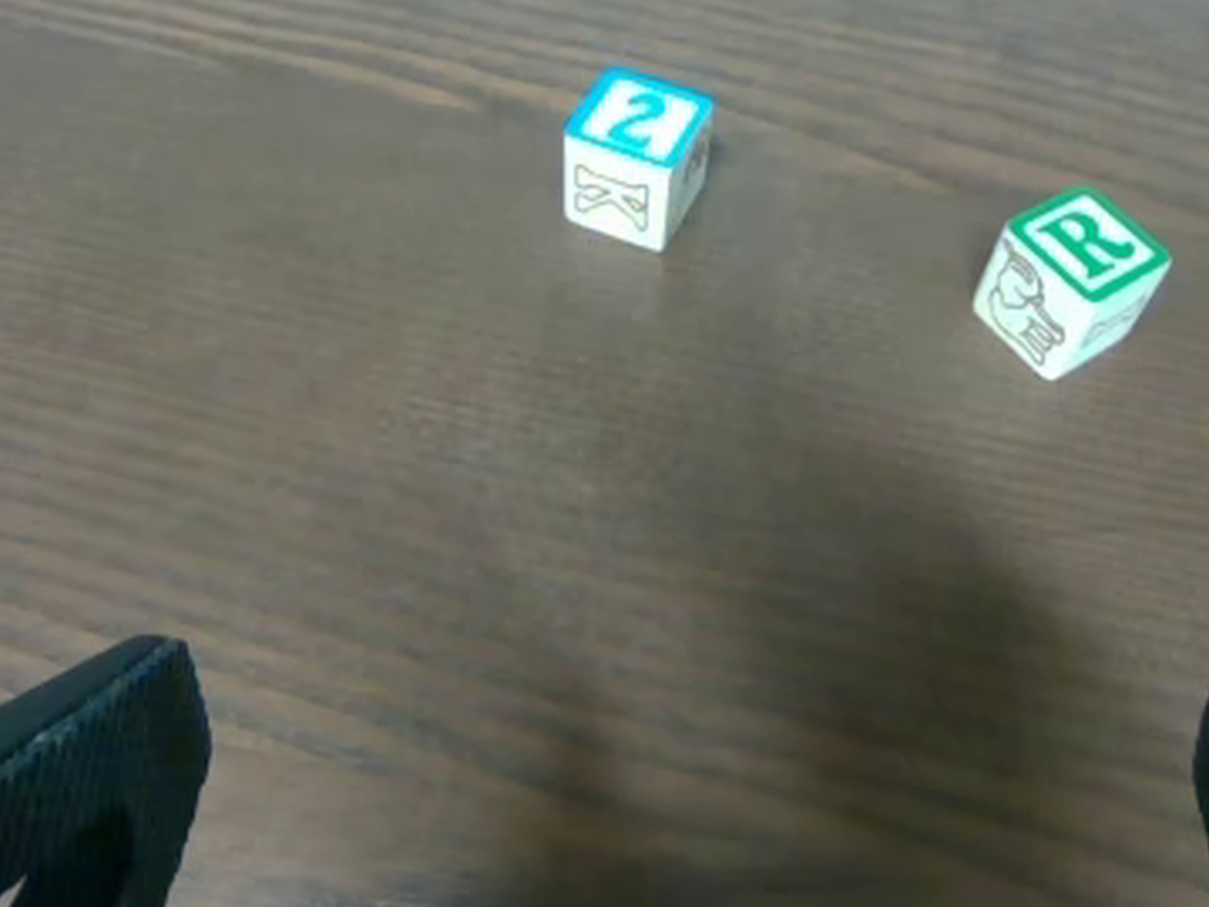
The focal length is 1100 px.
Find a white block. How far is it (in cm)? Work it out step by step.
Location: (643, 125)
Edges: (609, 233), (657, 82)
Size in pixels = √((657 − 609)² + (233 − 82)²) = 158 px
Real size ≈ 4.0 cm
Depth = focal length × real size / size in pixels = 1100 × 4.0 / 158 = 27.8 cm
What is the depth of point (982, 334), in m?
0.275
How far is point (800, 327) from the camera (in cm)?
27.2
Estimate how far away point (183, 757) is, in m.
0.095
